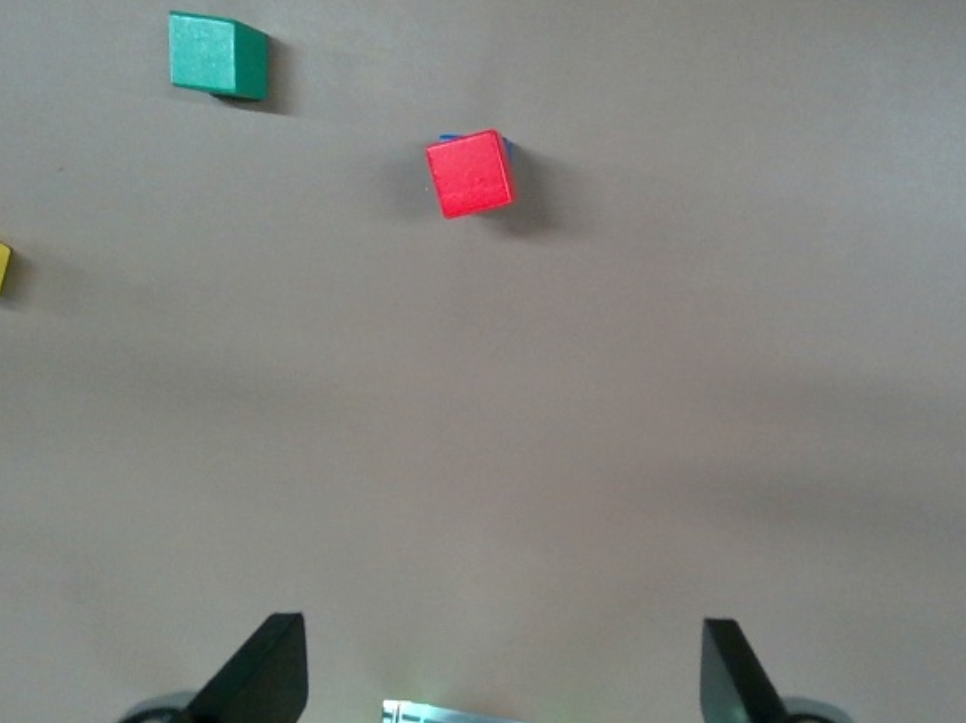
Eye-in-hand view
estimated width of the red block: 5cm
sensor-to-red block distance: 46cm
